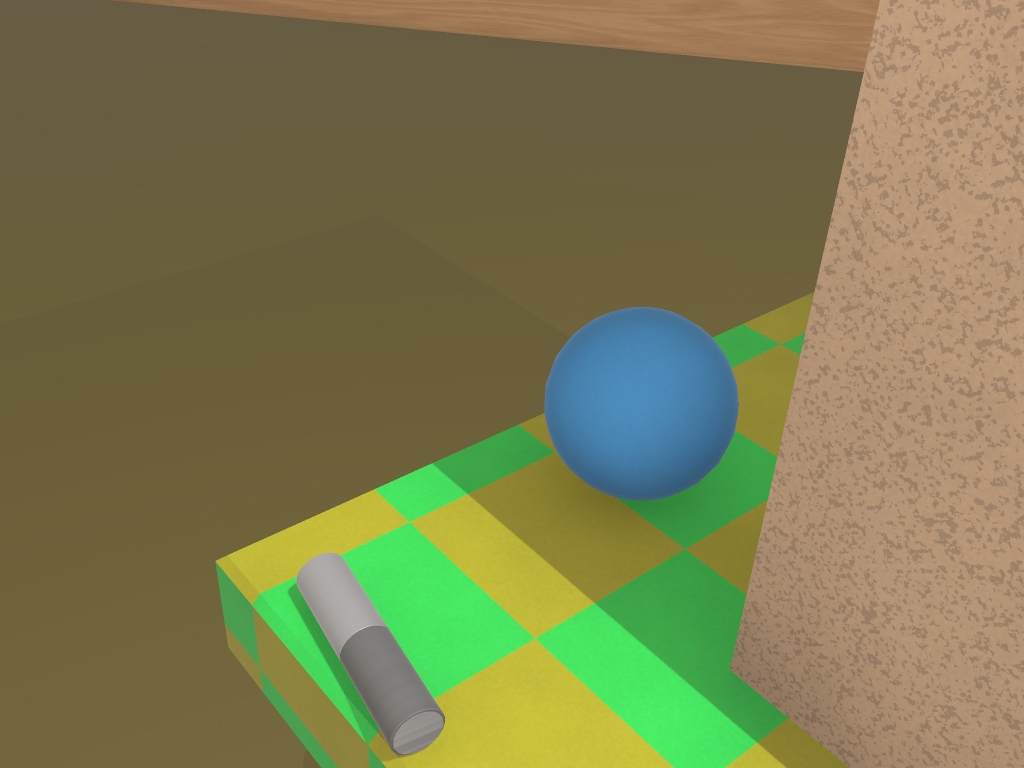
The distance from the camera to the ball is 21.8cm.
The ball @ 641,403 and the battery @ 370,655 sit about 7.3cm from each other.
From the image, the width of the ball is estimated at 4.1cm.
